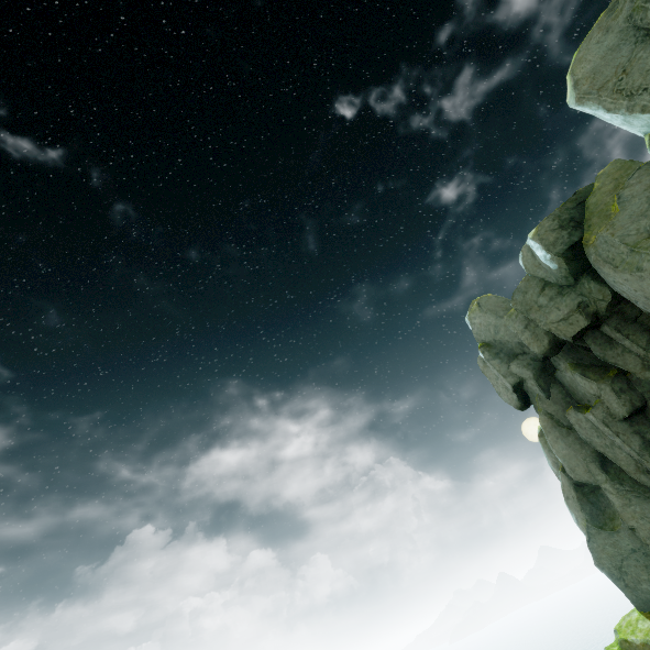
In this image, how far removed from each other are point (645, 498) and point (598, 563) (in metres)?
3.56

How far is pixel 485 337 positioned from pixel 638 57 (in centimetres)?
1280

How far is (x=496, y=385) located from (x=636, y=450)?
6.56 metres

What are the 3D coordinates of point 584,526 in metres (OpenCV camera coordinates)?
(10.80, 7.88, 13.24)

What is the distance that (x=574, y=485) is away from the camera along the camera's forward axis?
1362 cm

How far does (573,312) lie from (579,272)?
65.0 inches

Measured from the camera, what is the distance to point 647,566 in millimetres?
11693

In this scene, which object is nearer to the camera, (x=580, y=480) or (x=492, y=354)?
(x=580, y=480)

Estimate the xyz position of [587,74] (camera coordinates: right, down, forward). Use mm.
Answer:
(6240, -5628, 7409)

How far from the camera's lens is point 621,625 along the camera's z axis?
40.3 feet

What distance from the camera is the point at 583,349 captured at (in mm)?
12588

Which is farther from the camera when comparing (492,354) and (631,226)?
(492,354)

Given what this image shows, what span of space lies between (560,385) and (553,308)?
432cm

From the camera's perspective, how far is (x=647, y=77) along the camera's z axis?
6.42m

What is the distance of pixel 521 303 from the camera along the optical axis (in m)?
13.1

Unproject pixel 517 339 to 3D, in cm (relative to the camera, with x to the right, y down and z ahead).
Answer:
(969, 65, 1578)

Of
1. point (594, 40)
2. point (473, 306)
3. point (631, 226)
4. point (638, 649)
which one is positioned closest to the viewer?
point (594, 40)

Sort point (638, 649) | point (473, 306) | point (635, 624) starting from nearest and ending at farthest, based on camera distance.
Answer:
point (638, 649)
point (635, 624)
point (473, 306)

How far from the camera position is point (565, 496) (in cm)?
1407

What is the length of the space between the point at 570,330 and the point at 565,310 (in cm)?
75

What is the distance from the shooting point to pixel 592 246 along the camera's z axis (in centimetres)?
937

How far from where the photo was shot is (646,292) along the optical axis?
8.25 metres
